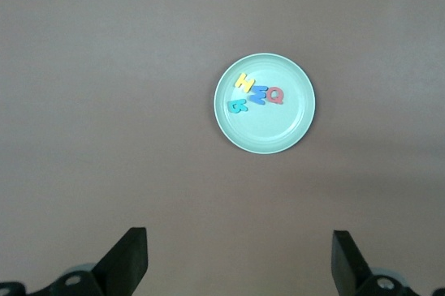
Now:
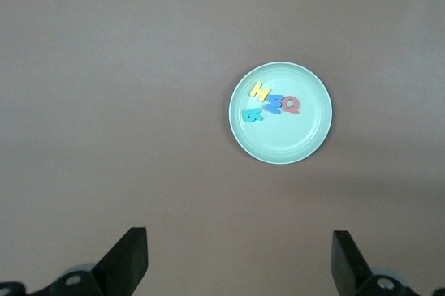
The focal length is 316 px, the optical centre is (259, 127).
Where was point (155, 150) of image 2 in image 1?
[142, 141]
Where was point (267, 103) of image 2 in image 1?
[252, 94]
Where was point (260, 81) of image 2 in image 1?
[244, 72]
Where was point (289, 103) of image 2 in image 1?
[273, 94]
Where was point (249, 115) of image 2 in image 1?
[234, 106]
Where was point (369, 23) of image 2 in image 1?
[351, 15]
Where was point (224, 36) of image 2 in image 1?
[209, 28]
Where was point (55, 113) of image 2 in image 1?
[41, 105]
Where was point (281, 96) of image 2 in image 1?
[265, 87]
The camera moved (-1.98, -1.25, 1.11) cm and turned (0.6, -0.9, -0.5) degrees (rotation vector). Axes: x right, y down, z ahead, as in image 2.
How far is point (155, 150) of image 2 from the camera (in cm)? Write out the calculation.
In image 1: (142, 141)
Lens distortion: small
With the camera's turn undone = (142, 141) rotated by (-0.6, 0.9, 0.5) degrees = (147, 143)
Shift in x = 147 − 155 = -8 px, too small to triangulate
Depth ≈ 65.4 cm
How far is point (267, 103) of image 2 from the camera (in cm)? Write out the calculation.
In image 1: (252, 94)
Lens distortion: small
With the camera's turn undone = (252, 94) rotated by (-0.6, 0.9, 0.5) degrees = (257, 97)
Shift in x = 257 − 267 = -10 px
Pixels from centre = 257 − 259 = -2 px
Depth = (focal length × move right − pixels from centre × move ahead) / shift = (316 × (-1.98) − (-2) × 1.11) / (-10) = (-625.68 − (-2.22)) / (-10) = -623.46 / (-10) = 62.3 cm
